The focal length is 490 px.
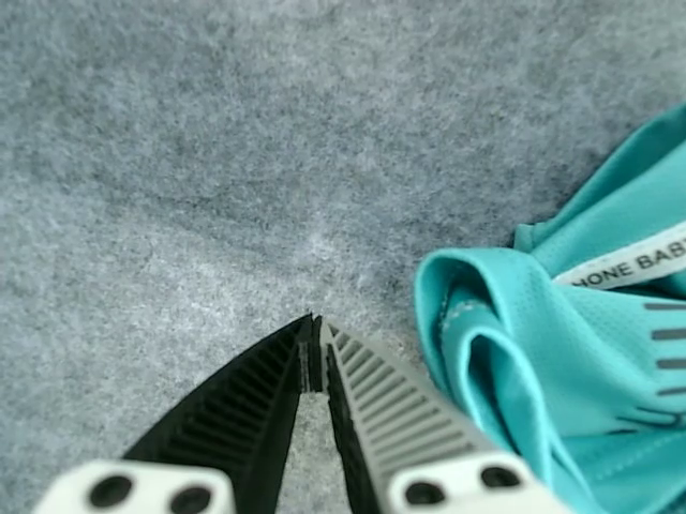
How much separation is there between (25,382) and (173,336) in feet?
0.159

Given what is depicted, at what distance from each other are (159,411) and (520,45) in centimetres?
14.5

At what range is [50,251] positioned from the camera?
0.447 feet

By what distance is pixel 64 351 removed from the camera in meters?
0.145

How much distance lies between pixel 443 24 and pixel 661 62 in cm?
5.6

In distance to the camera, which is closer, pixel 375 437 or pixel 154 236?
pixel 375 437

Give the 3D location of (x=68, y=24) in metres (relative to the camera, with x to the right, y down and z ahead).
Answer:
(-0.065, -0.056, 0.120)

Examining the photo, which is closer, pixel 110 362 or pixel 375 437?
pixel 375 437

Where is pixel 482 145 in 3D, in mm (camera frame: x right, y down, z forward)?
(39, -28, 129)

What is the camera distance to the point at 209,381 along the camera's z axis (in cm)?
9.8

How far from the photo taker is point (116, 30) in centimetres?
12.0

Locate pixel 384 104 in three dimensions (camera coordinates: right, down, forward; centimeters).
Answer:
(1.3, -3.8, 12.6)

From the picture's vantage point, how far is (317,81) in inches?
4.89

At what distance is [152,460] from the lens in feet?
0.247

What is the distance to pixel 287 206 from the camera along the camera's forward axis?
0.133m

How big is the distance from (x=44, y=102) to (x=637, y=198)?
0.148 meters

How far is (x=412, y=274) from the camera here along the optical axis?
140 millimetres

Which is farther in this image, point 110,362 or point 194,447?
point 110,362

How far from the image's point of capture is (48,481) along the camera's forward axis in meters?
0.158

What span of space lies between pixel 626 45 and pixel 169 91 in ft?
0.377

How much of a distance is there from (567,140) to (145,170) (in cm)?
11.1
